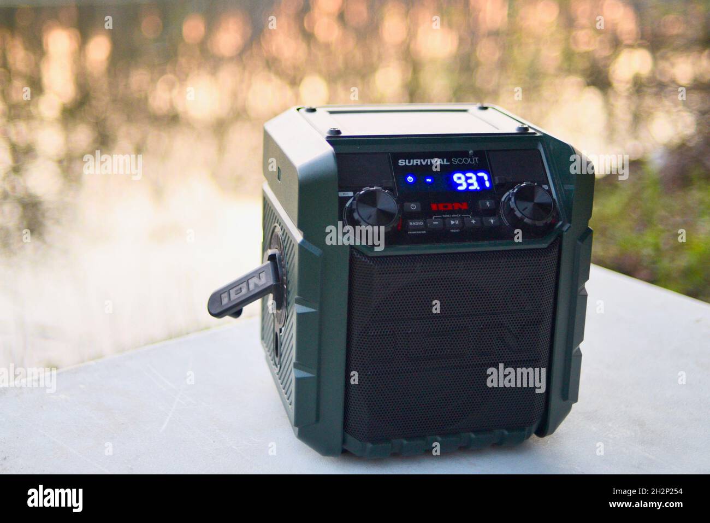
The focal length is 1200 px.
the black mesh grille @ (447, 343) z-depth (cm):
70.0
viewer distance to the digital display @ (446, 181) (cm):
68.9
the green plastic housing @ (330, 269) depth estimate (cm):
67.4
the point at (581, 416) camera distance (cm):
78.9
